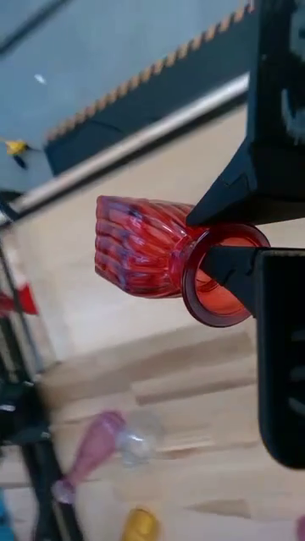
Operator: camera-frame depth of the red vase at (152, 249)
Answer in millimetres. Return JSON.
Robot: {"result_mm": 110}
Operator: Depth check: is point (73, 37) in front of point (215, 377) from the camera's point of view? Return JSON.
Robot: {"result": false}
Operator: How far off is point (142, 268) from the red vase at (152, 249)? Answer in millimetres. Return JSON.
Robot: {"result_mm": 9}
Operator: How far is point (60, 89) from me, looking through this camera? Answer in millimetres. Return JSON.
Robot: {"result_mm": 1431}
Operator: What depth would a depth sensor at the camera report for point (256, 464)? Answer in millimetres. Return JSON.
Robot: {"result_mm": 442}
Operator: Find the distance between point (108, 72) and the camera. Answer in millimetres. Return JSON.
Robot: {"result_mm": 1341}
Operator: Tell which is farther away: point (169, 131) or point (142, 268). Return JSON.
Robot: {"result": "point (169, 131)"}
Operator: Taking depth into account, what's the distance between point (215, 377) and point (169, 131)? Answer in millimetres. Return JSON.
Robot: {"result_mm": 405}
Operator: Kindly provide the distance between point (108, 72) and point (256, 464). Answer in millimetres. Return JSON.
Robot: {"result_mm": 1604}
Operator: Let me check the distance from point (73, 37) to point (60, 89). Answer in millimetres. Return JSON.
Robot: {"result_mm": 260}
